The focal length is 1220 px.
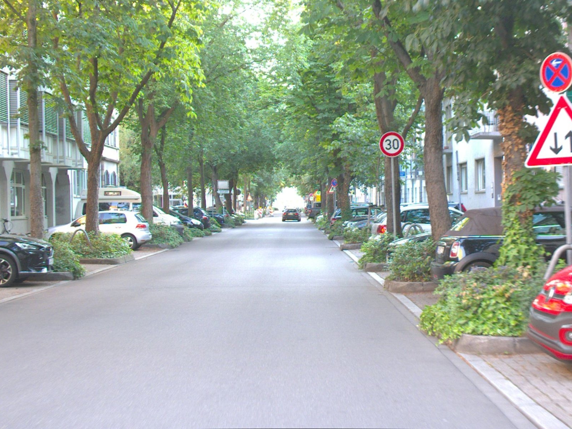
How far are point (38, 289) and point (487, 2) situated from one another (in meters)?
13.0

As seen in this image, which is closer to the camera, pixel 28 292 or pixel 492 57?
pixel 492 57

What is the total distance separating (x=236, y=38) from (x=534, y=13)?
33.3 meters

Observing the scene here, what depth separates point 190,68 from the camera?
124 feet

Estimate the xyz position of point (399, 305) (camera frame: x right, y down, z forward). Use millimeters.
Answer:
(1696, 1360, 18344)

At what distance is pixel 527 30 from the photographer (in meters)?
15.2

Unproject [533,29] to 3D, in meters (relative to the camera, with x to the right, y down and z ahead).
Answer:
(2.92, -2.18, 14.46)

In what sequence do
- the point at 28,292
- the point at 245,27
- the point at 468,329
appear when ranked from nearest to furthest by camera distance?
the point at 468,329, the point at 28,292, the point at 245,27

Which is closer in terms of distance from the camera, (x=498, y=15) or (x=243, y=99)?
(x=498, y=15)

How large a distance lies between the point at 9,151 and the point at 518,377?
34.8 metres

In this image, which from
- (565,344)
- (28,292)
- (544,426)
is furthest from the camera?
(28,292)

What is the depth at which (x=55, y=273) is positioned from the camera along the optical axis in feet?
86.8

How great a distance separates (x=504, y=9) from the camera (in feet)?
43.1

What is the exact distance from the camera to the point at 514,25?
1423cm

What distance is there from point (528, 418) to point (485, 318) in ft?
12.4

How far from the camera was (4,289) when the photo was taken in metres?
23.5

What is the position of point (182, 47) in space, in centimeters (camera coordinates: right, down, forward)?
(-285, -459, 3383)

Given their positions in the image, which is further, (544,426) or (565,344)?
(565,344)

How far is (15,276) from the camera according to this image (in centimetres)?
2481

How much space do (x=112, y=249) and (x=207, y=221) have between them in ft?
105

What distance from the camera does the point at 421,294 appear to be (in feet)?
67.6

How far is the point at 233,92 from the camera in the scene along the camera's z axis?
4859 cm

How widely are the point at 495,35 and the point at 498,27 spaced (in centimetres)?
13
